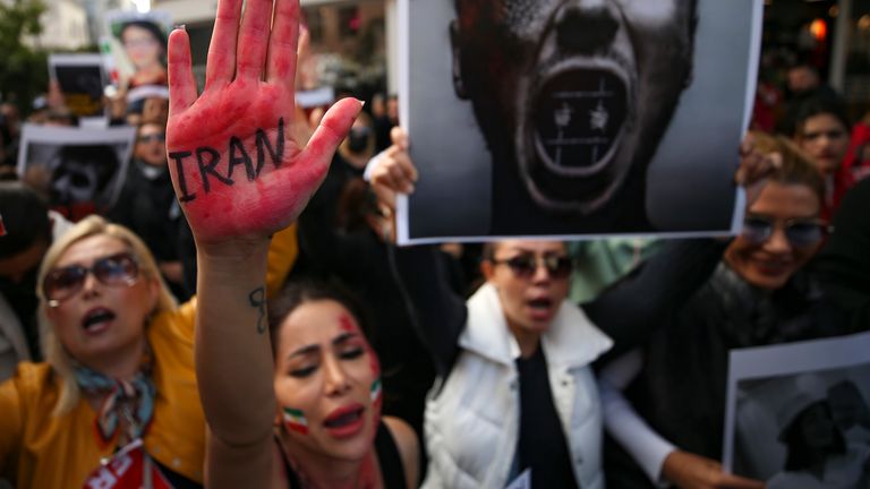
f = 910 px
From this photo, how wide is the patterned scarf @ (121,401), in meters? 0.121 m wide.
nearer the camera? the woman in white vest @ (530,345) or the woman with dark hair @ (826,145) Closer: the woman in white vest
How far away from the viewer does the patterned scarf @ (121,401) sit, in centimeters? I'd say 122.9 cm.
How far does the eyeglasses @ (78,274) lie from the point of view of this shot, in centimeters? Depth: 126.2 cm.
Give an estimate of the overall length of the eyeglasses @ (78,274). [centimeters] I'd say 13.7 cm.
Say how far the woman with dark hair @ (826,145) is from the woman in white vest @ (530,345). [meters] My estimate is 1.234 m.
